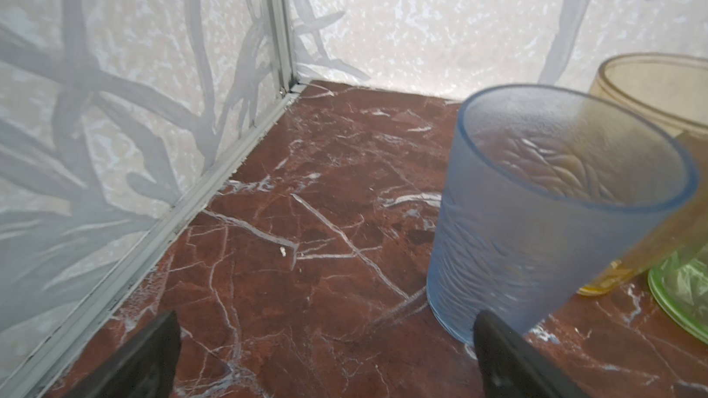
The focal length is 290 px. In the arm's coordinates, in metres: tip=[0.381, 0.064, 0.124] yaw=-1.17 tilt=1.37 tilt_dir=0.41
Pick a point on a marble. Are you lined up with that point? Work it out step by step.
Marble: pixel (291, 276)
Spot straight below the gripper: below the picture
Gap right in the picture ~ -0.033 m
Gap up in the picture ~ 0.089 m
Picture right, in the arm's axes = (cos(yaw), sin(yaw)) = (cos(-1.17), sin(-1.17)) = (0.390, -0.921)
Picture up, in the arm's axes = (-sin(yaw), cos(yaw)) = (0.921, 0.390)
Move = gap right * picture right + gap up * picture up = -0.033 * (0.390, -0.921) + 0.089 * (0.921, 0.390) = (0.069, 0.065) m
Target = tip + move = (0.381, 0.064) + (0.069, 0.065) = (0.450, 0.129) m
Distance to move = sqrt(0.069**2 + 0.065**2) = 0.095 m
Lined up (within 0.02 m)? 0.095 >= 0.02, so no
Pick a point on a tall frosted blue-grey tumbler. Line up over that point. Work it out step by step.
Tall frosted blue-grey tumbler: pixel (566, 177)
Spot straight below the gripper: below the picture
Gap right in the picture ~ 0.133 m
Gap up in the picture ~ 0.078 m
Picture right, in the arm's axes = (cos(yaw), sin(yaw)) = (cos(-1.17), sin(-1.17)) = (0.390, -0.921)
Picture up, in the arm's axes = (-sin(yaw), cos(yaw)) = (0.921, 0.390)
Move = gap right * picture right + gap up * picture up = 0.133 * (0.390, -0.921) + 0.078 * (0.921, 0.390) = (0.124, -0.092) m
Target = tip + move = (0.381, 0.064) + (0.124, -0.092) = (0.505, -0.028) m
Distance to move = sqrt(0.124**2 + (-0.092)**2) = 0.154 m
Already lined up (within 0.02 m)? 0.154 >= 0.02, so no
